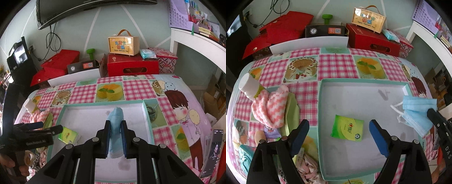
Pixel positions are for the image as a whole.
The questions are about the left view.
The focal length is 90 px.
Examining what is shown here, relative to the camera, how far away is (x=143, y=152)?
0.054m

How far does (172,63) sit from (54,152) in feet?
2.707

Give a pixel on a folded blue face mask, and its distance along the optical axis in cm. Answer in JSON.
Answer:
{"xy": [115, 124], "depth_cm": 11.6}

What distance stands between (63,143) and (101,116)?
155mm

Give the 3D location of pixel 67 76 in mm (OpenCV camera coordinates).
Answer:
(-295, -143, 473)

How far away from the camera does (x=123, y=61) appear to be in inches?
18.83

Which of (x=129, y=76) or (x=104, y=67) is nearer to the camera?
(x=129, y=76)

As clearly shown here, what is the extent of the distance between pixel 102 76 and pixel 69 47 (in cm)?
47.2

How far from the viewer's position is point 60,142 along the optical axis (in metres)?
0.217

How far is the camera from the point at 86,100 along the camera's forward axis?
0.339 metres

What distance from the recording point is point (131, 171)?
0.500 ft

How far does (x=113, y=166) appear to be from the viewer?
167 mm

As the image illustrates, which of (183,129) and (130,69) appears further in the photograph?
(130,69)

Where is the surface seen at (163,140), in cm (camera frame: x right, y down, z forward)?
(13.7, 11.3, 19.5)

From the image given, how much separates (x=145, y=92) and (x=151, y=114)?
0.106 metres

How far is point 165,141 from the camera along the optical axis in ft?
0.627

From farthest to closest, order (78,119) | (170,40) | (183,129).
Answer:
(170,40) > (78,119) > (183,129)

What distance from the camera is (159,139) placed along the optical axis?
202 mm

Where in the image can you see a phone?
(211, 154)
